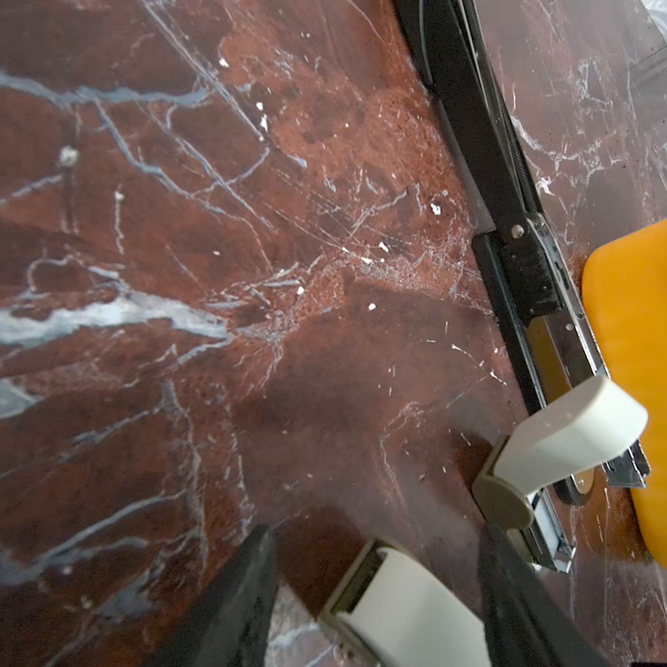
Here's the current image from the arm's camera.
Input: If I nudge the long black stapler at (x=496, y=173) horizontally to increase its separation from the gripper, does it move right or left?
Output: right
Input: Moving sideways at a steady speed, the open cream stapler at (x=571, y=432) would exit the picture slowest by heading which way, left or right?
Output: left
Input: If this photo were turned upside down, which would then appear lower in it: the long black stapler at (x=496, y=173) or the open cream stapler at (x=571, y=432)?
Output: the long black stapler
